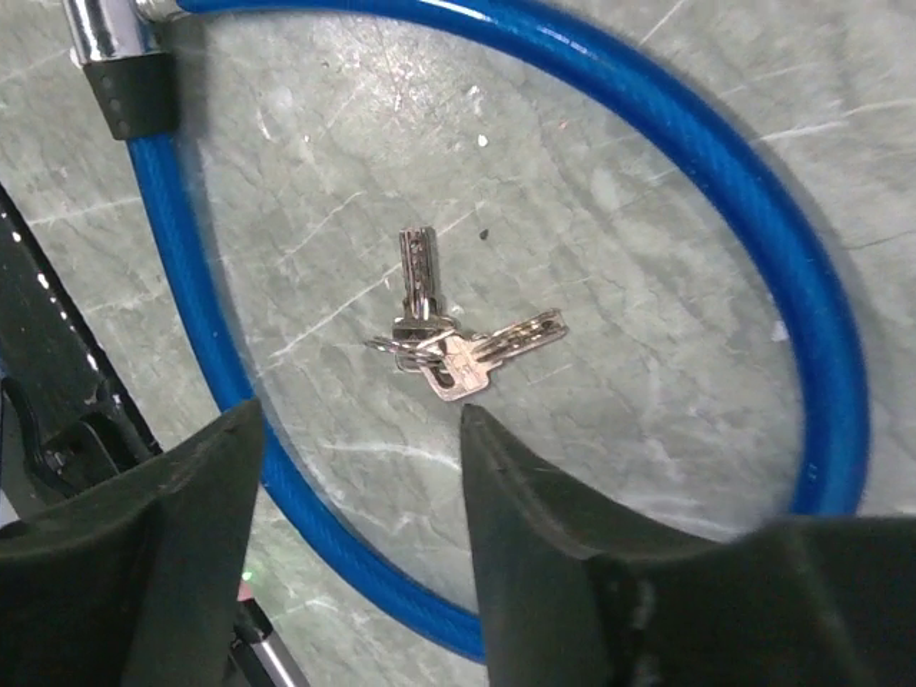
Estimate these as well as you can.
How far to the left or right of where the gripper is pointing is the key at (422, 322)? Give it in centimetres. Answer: right by 1.7
